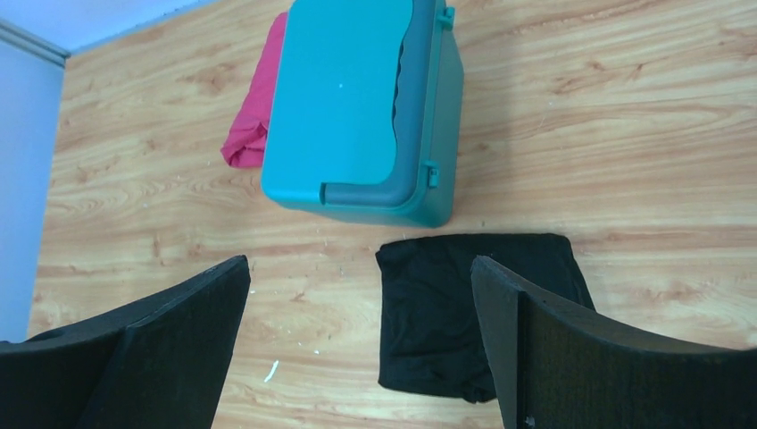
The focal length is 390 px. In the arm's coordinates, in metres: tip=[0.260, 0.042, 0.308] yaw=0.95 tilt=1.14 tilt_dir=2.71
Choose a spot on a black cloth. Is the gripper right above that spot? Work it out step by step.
Black cloth: at (435, 364)
Going straight down, the gripper lands at: (472, 289)
Offset right in the picture: about -0.034 m
Offset up in the picture: about -0.074 m
Picture right, in the arm's axes = (cos(yaw), sin(yaw)) = (cos(0.95), sin(0.95)) = (0.582, 0.813)
Picture up, in the arm's axes = (-sin(yaw), cos(yaw)) = (-0.813, 0.582)
Move = offset right * picture right + offset up * picture up = -0.034 * (0.582, 0.813) + (-0.074) * (-0.813, 0.582) = (0.040, -0.071) m
Goal = tip + move = (0.260, 0.042) + (0.040, -0.071) = (0.300, -0.029) m
Length of the move = sqrt(0.040^2 + (-0.071)^2) = 0.081 m
Lined up (within 0.02 m)? 0.081 >= 0.02, so no
